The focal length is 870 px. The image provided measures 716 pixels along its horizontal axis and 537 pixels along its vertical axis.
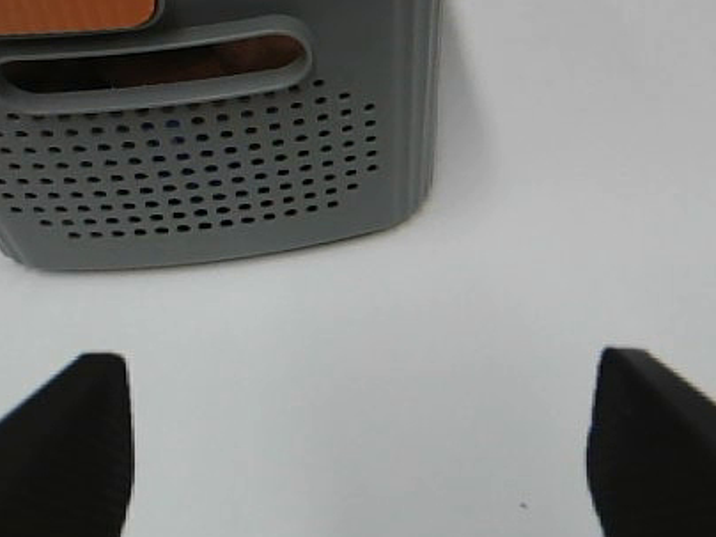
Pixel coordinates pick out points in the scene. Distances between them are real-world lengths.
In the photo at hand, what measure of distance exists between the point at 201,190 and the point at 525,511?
19.5 centimetres

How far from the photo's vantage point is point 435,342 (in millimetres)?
417

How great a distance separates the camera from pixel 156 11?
0.997 feet

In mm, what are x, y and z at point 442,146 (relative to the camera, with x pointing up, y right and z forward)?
(69, 48, 489)

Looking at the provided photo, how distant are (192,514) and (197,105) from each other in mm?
170

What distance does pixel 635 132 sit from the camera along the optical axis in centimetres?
48.7

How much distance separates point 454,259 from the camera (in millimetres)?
443

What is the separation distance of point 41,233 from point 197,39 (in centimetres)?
14.8

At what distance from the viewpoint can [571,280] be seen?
0.432m

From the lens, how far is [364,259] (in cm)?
44.6

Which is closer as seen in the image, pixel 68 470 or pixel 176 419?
pixel 68 470

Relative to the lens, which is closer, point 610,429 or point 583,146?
point 610,429

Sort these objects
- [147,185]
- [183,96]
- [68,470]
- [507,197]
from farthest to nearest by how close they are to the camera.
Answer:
[507,197] > [147,185] > [183,96] > [68,470]

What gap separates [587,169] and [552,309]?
93 mm

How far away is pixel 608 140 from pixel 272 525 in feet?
0.891

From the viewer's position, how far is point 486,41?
53.8 cm

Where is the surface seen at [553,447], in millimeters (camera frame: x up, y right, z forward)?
(-76, 84, 385)

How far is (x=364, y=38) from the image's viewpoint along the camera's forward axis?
34.0 centimetres

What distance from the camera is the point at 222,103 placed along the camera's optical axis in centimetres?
35.3

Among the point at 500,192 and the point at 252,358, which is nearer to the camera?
the point at 252,358

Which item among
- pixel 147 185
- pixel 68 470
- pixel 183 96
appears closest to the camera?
pixel 68 470

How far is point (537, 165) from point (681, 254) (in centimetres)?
8.8

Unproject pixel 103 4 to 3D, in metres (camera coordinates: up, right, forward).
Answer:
(0.091, -0.088, 0.297)
